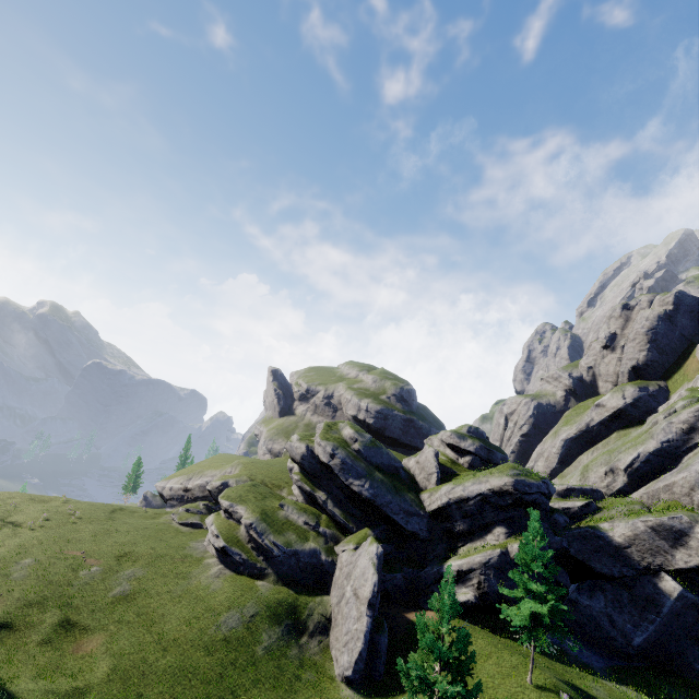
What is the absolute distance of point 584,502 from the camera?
35.4 meters

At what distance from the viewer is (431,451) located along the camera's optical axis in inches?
1608

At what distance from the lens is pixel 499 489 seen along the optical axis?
31.7 meters

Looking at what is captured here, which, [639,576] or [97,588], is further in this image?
[639,576]

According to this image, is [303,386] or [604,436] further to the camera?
[303,386]

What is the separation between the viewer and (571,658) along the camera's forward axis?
2792 centimetres

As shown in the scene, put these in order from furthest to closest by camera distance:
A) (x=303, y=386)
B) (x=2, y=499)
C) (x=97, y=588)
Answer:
1. (x=303, y=386)
2. (x=2, y=499)
3. (x=97, y=588)

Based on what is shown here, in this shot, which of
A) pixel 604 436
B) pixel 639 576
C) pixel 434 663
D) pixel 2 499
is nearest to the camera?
pixel 434 663

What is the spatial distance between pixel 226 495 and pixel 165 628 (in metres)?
14.2

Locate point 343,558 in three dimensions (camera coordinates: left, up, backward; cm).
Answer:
(56, -1949, -3256)

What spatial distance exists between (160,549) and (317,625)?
1703cm

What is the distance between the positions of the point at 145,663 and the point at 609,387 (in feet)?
257

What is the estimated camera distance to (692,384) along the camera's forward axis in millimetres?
54125

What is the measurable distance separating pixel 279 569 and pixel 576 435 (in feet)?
174

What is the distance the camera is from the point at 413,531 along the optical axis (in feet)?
112

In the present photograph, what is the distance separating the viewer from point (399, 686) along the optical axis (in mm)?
24188

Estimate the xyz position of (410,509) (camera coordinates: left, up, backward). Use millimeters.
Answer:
(-6065, -16009, -34969)

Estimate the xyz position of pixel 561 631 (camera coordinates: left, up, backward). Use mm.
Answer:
(-13875, -18441, -22828)

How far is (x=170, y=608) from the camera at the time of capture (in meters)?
27.1

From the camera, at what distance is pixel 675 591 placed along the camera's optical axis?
2798cm

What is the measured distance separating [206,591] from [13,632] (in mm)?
12064

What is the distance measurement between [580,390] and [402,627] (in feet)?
202
